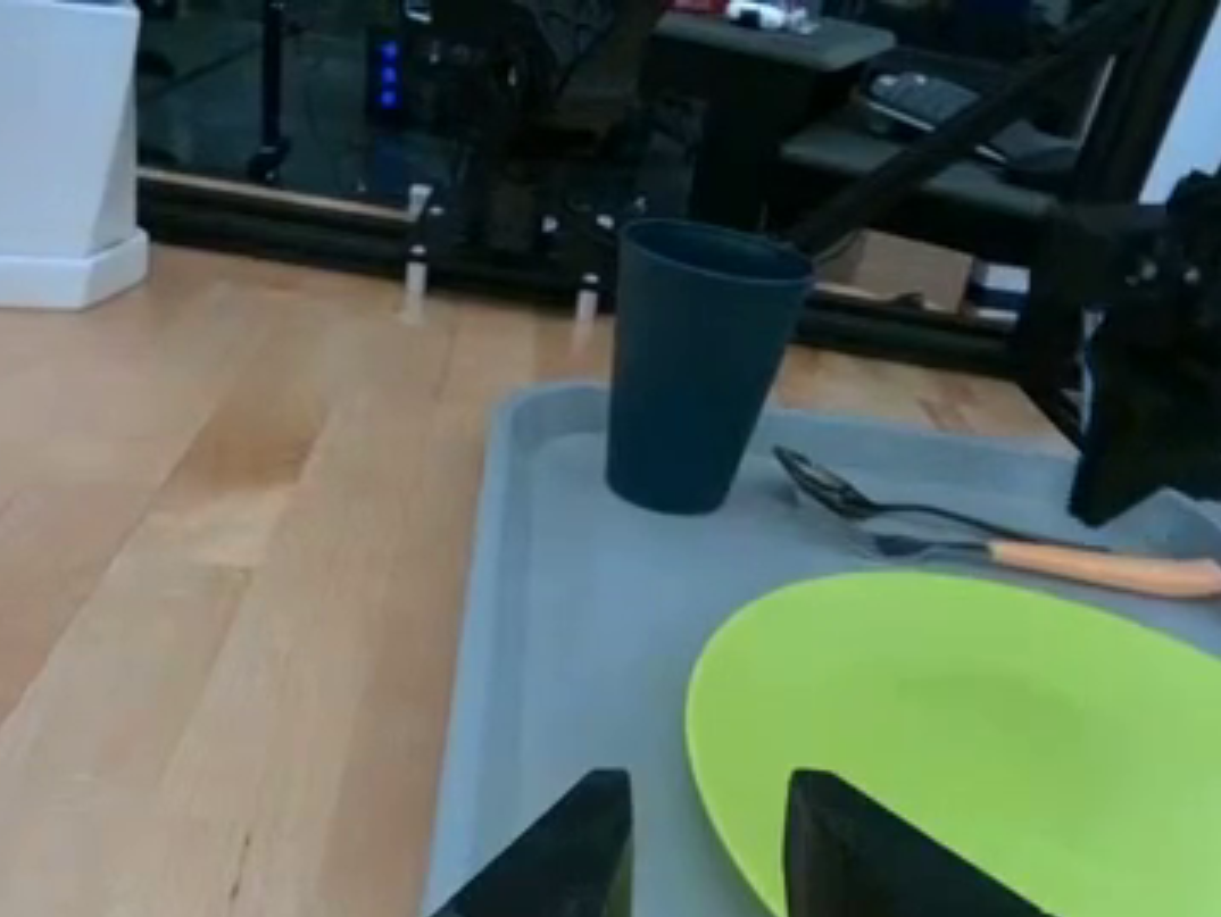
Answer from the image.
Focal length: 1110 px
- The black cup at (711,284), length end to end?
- Around 12.1 cm.
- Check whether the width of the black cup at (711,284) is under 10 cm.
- Yep.
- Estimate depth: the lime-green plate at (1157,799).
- Around 36.4 cm.
